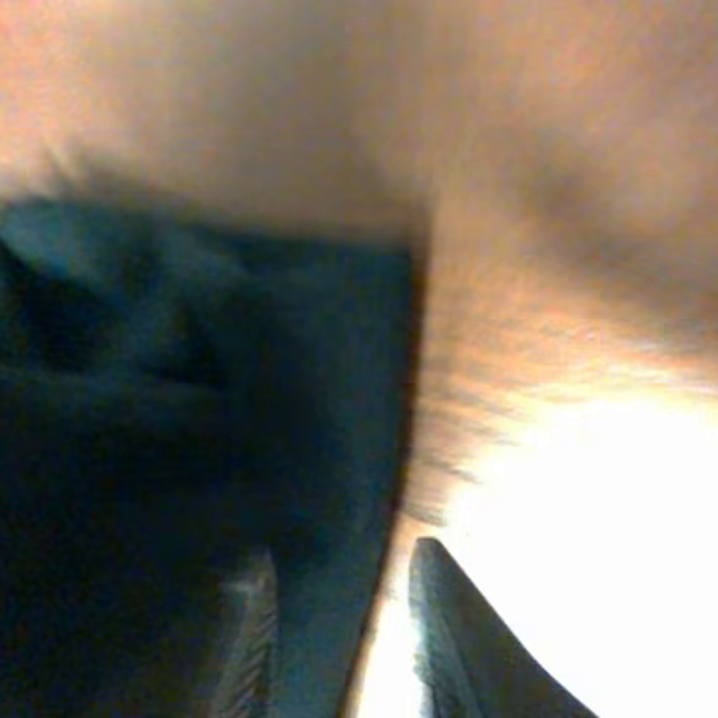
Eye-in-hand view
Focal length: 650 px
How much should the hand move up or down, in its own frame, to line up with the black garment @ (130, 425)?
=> Down: 2.3 centimetres
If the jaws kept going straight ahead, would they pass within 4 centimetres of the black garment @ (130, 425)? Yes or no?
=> No
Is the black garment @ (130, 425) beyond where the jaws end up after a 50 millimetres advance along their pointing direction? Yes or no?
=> Yes
